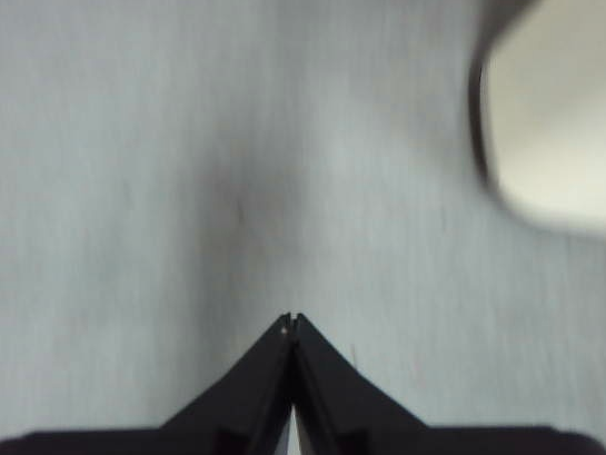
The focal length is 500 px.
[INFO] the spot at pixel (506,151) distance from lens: 13.7 inches
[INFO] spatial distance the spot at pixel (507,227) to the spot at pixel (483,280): 1.9 inches
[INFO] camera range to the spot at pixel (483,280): 14.2 inches
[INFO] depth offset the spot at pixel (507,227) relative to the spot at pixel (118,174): 2.0 inches
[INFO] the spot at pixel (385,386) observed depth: 12.8 inches
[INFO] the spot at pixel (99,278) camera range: 12.1 inches
